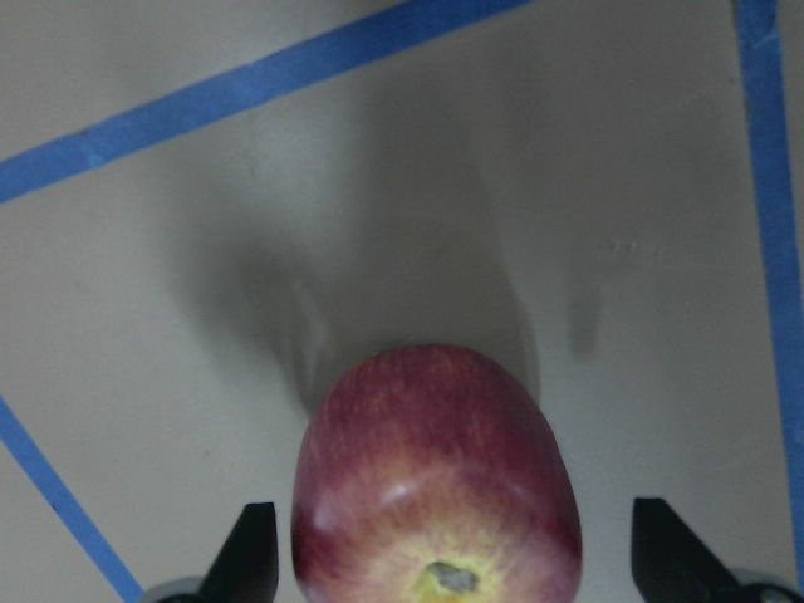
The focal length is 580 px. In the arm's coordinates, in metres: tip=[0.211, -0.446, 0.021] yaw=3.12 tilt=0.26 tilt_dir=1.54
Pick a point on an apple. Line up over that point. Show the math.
Apple: at (434, 496)
Going straight down, the gripper lands at: (444, 447)
Offset right in the image ~ -0.006 m
Offset up in the image ~ 0.030 m (measured parallel to the ground, though from here the point appears below the landing spot)
Image right, in the arm's axes = (cos(yaw), sin(yaw)) = (cos(3.12), sin(3.12)) = (-1.000, 0.022)
Image up, in the arm's axes = (-sin(yaw), cos(yaw)) = (-0.022, -1.000)
Move = offset right * image right + offset up * image up = -0.006 * (-1.000, 0.022) + 0.030 * (-0.022, -1.000) = (0.005, -0.030) m
Target = tip + move = (0.211, -0.446) + (0.005, -0.030) = (0.216, -0.476) m
Length of the move = sqrt(0.005**2 + (-0.030)**2) = 0.030 m
Already lined up (within 0.02 m)? 0.030 >= 0.02, so no
